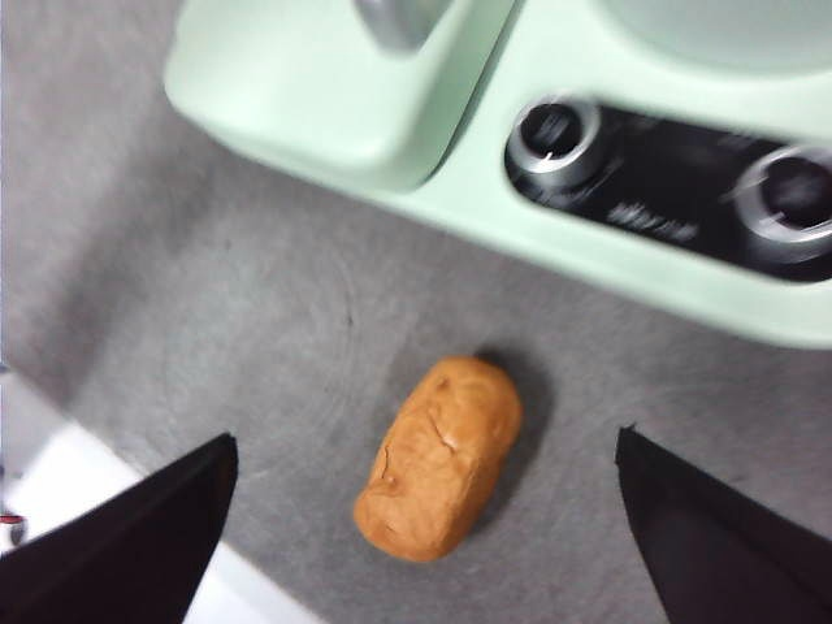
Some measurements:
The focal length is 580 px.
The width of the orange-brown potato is 2.0 inches.
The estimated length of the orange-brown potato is 3.6 inches.
